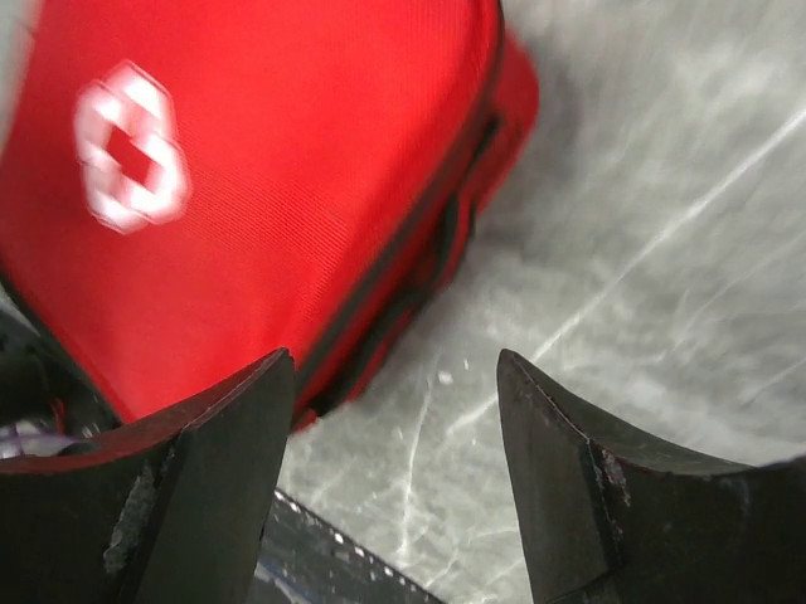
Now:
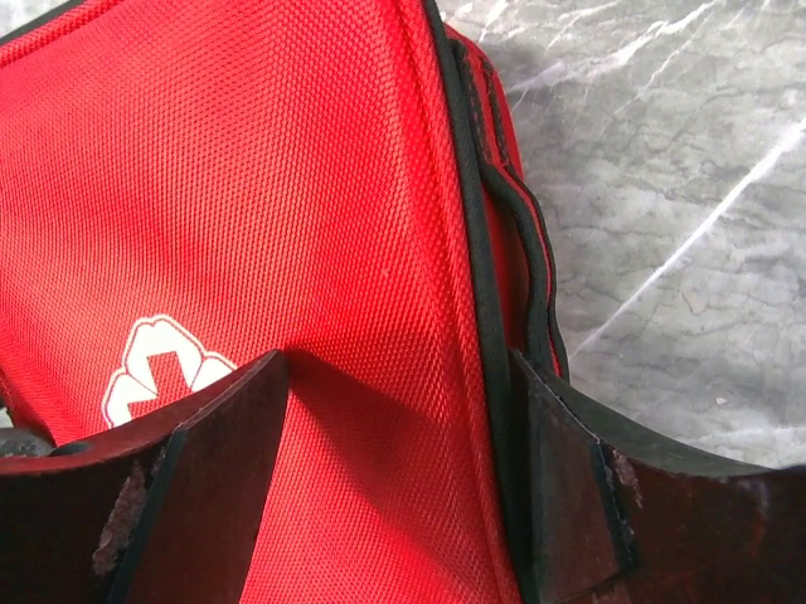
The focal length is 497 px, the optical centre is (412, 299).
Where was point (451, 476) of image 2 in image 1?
moved
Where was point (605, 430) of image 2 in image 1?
on the gripper
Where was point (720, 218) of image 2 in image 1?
out of view
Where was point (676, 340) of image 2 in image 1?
[779, 209]
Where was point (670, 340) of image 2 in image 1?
[773, 209]
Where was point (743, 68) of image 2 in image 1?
out of view
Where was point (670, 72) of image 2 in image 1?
out of view
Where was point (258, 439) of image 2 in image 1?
on the gripper
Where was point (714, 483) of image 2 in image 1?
on the gripper
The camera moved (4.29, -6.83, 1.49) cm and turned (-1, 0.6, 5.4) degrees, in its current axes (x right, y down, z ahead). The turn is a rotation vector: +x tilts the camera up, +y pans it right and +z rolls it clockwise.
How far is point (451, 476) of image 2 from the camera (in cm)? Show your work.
In image 1: it moved, so can't triangulate
Depth by eye ≈ 12.6 cm
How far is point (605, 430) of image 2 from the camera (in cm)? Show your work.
In image 1: it moves with the camera, so can't triangulate
Depth by eye ≈ 8.5 cm
